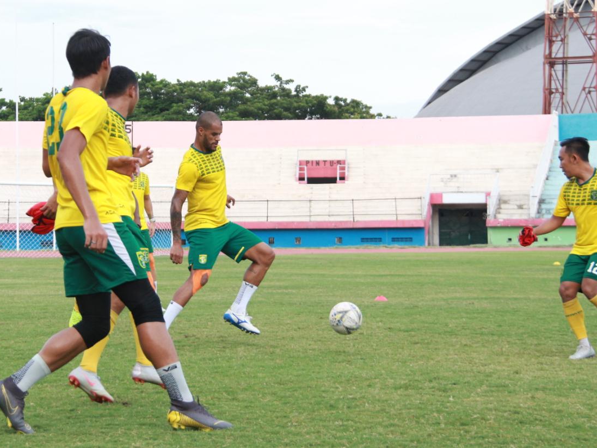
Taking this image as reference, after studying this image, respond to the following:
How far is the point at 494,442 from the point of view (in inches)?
165

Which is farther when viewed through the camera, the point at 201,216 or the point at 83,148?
the point at 201,216

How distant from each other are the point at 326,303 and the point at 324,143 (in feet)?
110

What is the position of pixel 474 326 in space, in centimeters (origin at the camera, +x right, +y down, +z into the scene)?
(186, 109, 885)

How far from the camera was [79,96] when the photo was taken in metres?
4.41

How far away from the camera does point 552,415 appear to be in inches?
188

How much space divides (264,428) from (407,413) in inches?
34.2

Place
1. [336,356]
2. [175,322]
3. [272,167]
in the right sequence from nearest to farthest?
1. [336,356]
2. [175,322]
3. [272,167]

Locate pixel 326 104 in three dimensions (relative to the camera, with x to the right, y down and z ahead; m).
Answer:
(2.03, -8.73, 61.34)

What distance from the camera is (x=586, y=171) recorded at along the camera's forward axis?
7.34 meters

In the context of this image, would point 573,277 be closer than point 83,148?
No

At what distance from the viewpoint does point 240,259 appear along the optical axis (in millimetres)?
8283

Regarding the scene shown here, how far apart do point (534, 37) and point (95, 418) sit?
7906 cm

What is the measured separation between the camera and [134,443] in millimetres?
4190

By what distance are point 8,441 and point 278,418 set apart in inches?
56.4

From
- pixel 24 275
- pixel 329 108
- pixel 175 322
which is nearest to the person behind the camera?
pixel 175 322

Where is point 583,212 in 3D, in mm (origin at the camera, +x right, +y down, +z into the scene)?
(2488, -100, 7297)

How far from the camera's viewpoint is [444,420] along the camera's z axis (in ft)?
15.2

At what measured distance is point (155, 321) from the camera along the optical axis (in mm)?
4506

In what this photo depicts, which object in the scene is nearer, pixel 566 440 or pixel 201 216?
pixel 566 440

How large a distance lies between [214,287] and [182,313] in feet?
13.5

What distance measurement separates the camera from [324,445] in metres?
4.16

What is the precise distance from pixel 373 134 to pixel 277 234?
9323 millimetres
